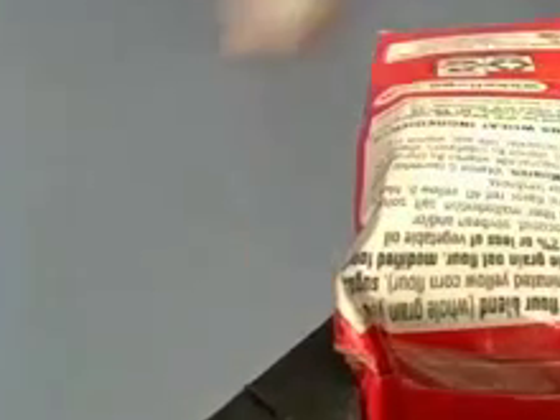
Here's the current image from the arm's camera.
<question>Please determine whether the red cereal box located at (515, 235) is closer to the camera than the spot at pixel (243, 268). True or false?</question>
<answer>true</answer>
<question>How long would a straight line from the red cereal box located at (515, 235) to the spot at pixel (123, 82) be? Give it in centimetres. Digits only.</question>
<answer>35.8</answer>
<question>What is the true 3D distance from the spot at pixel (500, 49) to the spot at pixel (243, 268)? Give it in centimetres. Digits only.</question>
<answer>28.9</answer>
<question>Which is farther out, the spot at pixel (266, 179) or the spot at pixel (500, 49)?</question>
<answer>spot at pixel (266, 179)</answer>
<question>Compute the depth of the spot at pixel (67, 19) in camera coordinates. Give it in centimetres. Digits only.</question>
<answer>42.8</answer>
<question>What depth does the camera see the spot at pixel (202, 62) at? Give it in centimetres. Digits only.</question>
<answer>42.7</answer>
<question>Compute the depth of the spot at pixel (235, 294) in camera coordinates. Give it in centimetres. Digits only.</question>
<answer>40.4</answer>
